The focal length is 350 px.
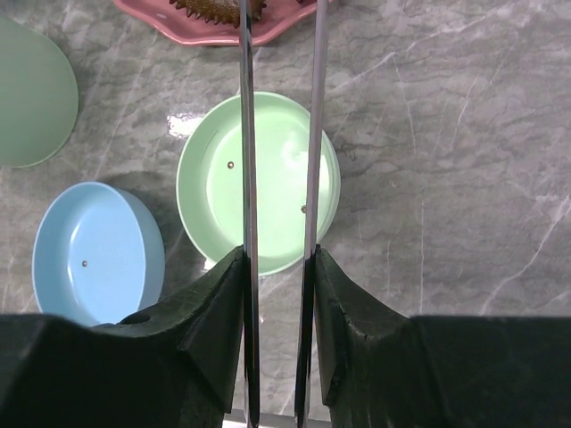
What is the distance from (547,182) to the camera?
0.744ft

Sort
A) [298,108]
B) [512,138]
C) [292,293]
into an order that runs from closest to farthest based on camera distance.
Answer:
[292,293] < [298,108] < [512,138]

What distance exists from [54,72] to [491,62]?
294mm

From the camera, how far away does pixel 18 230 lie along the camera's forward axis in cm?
27.7

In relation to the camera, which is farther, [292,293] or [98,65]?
[98,65]

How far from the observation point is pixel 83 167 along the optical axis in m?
0.27

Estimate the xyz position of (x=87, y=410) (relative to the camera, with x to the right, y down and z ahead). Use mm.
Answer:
(-17, 17, 29)

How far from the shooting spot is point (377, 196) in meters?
0.24

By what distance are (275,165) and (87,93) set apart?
155 millimetres

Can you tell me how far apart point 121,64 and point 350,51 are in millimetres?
165

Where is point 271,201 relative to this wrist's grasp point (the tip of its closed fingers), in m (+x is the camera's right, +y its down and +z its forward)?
(-0.009, -0.025, 0.089)

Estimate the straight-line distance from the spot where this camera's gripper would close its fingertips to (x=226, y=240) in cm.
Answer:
10.1

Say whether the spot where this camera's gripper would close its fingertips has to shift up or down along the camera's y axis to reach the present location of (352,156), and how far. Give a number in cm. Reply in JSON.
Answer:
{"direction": "up", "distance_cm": 5.6}

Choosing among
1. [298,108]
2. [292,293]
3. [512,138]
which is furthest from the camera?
[512,138]

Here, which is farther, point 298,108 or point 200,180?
point 200,180

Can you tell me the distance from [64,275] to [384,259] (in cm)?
23.9

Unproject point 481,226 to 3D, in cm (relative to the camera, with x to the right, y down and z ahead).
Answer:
(12.7, 1.0, 23.4)

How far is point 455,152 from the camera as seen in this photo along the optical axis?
23.2 centimetres

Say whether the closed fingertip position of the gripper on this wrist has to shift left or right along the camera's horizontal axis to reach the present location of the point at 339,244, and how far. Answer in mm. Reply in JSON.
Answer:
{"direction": "right", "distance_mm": 38}

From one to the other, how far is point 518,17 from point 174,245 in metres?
0.28

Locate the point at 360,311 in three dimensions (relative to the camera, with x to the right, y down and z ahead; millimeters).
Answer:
(15, 22, 79)

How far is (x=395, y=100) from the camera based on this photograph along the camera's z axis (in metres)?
0.23

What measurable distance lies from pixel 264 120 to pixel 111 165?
12.3 cm

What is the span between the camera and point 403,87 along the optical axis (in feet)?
0.76

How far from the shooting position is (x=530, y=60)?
22.2 cm

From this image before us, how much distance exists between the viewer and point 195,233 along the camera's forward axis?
0.23 meters
